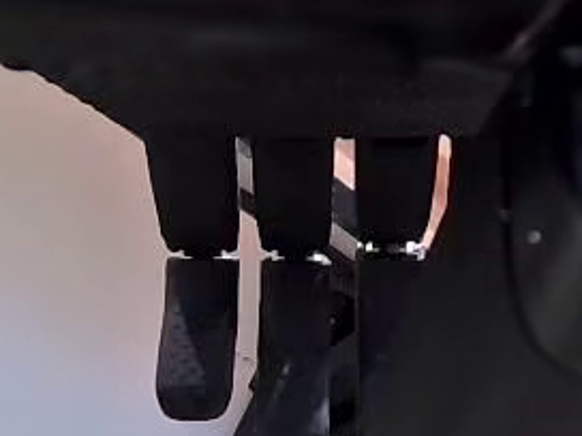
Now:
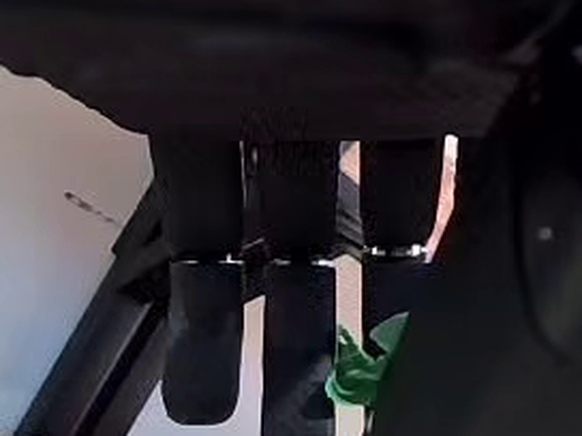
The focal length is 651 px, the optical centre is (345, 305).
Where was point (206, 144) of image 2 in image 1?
on the gripper
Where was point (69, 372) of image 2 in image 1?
out of view
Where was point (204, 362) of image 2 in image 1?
moved
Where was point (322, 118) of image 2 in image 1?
on the gripper
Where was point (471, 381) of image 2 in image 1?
on the gripper
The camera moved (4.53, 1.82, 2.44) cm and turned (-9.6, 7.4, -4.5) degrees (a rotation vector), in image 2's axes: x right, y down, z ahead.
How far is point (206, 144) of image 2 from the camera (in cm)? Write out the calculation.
Same point in image 1: it moves with the camera, so can't triangulate
Estimated depth ≈ 13.6 cm
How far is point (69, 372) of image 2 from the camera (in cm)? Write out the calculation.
Same point in image 1: out of view, so can't triangulate
Estimated depth ≈ 72.2 cm
